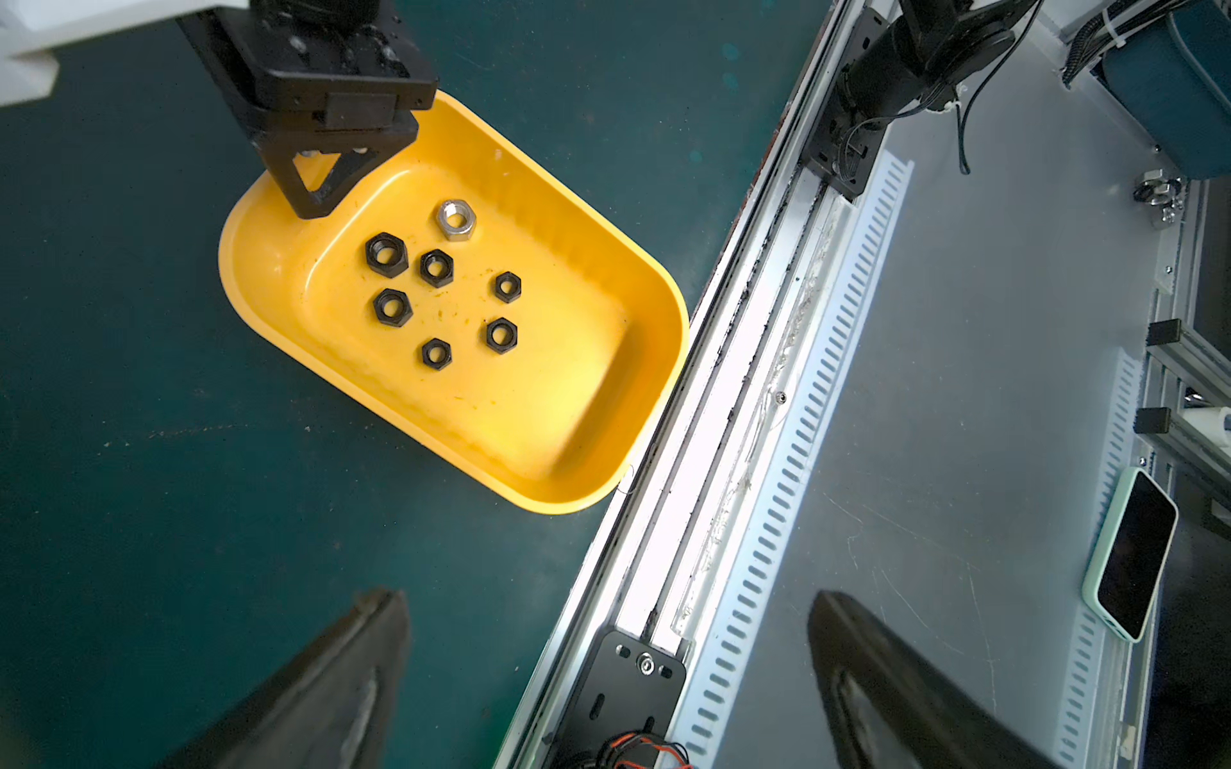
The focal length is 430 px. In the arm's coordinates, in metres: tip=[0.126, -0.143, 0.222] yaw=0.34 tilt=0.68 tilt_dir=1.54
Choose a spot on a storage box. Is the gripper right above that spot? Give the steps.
Storage box: pixel (552, 405)
Where the gripper would land: (533, 516)
Gap right in the image ≈ 0.020 m
Gap up in the image ≈ 0.063 m
Image right, in the arm's axes = (cos(yaw), sin(yaw)) = (cos(0.34), sin(0.34)) = (0.943, 0.333)
Image up, in the arm's axes = (-sin(yaw), cos(yaw)) = (-0.333, 0.943)
Move = gap right × image right + gap up × image up = 0.020 × (0.943, 0.333) + 0.063 × (-0.333, 0.943) = (-0.002, 0.066) m
Goal = tip + move = (0.126, -0.143) + (-0.002, 0.066) = (0.124, -0.077) m
Length of the move = √((-0.002)² + 0.066²) = 0.066 m
Lined up (within 0.02 m)? 0.066 ≥ 0.02, so no
